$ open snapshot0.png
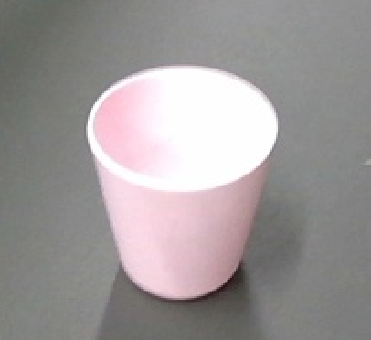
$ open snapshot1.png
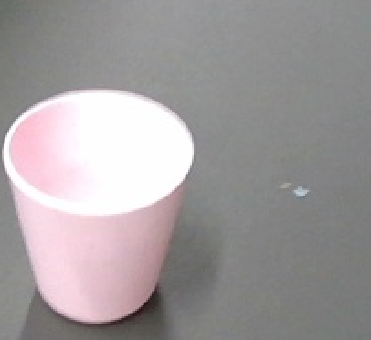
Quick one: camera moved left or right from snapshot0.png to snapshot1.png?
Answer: right
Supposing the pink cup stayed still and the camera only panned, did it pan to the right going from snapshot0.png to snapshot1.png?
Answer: yes
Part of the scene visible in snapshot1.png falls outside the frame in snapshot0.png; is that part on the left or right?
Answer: right
